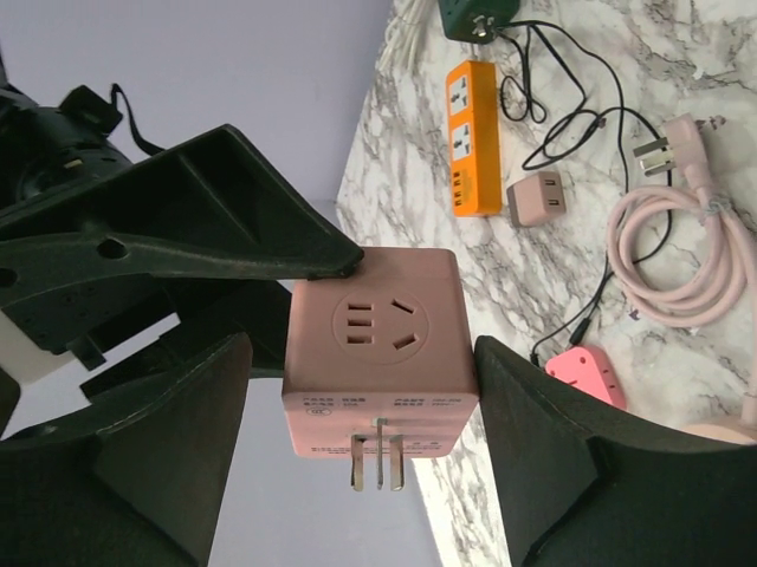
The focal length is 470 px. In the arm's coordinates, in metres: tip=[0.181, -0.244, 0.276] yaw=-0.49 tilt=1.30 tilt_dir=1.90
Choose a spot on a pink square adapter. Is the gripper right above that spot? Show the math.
Pink square adapter: at (380, 375)
Spot straight below the gripper: (361, 347)
Gap right in the image ≈ 0.015 m
Gap up in the image ≈ -0.005 m
Image right, in the arm's axes = (cos(yaw), sin(yaw)) = (cos(-0.49), sin(-0.49)) = (0.882, -0.471)
Image up, in the arm's axes = (-sin(yaw), cos(yaw)) = (0.471, 0.882)
Move = gap right · image right + gap up · image up = 0.015 · (0.882, -0.471) + (-0.005) · (0.471, 0.882) = (0.011, -0.011) m
New position = tip + move = (0.181, -0.244) + (0.011, -0.011) = (0.192, -0.255) m
Length of the move = √(0.011² + (-0.011)²) = 0.016 m
Lined up (within 0.02 m)? 0.016 < 0.02, so yes
